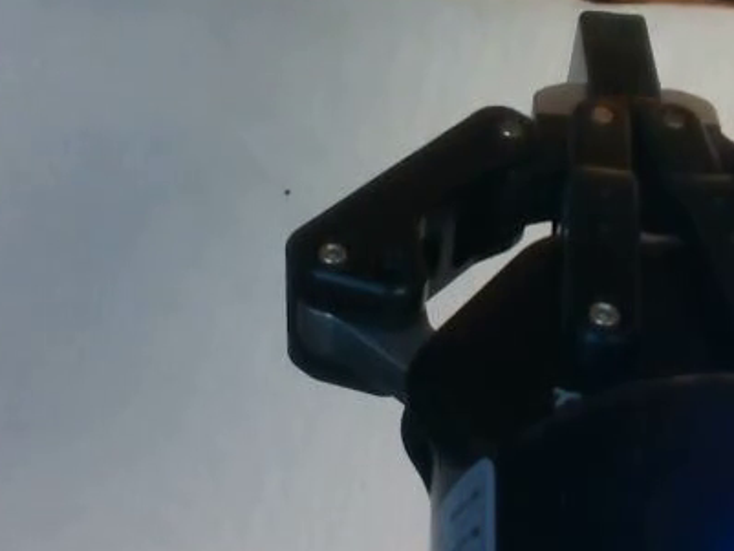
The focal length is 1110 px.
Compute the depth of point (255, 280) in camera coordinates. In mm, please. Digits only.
447
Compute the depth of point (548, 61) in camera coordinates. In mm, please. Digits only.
394
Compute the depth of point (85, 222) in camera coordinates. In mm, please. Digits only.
436
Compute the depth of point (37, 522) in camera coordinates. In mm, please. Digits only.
515
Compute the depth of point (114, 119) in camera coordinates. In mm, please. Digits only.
414
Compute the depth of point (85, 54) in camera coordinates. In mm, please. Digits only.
403
